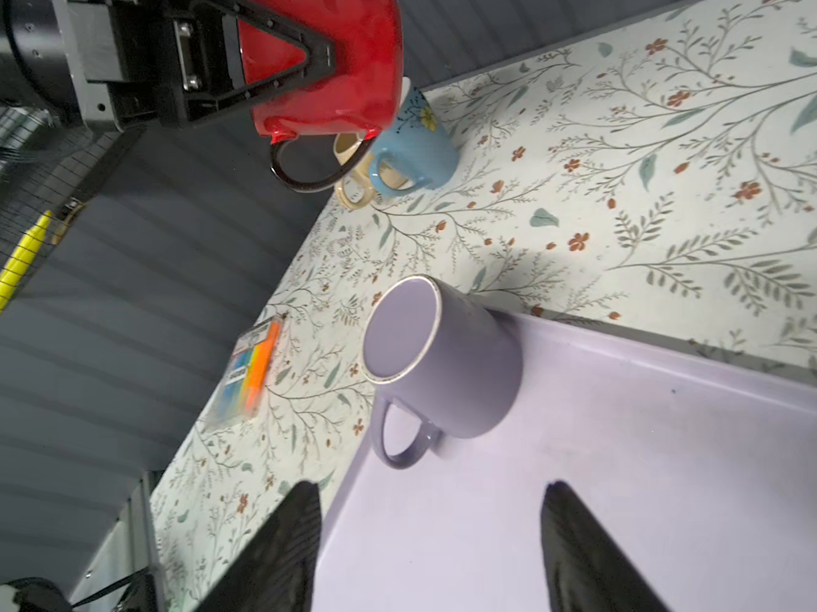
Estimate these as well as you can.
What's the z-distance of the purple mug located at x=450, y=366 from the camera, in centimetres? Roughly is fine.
25
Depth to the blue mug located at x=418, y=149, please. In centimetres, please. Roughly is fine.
45
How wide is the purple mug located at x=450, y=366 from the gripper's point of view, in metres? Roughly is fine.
0.11
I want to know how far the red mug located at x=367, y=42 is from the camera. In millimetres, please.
224
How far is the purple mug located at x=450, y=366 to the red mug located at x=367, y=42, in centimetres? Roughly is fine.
18
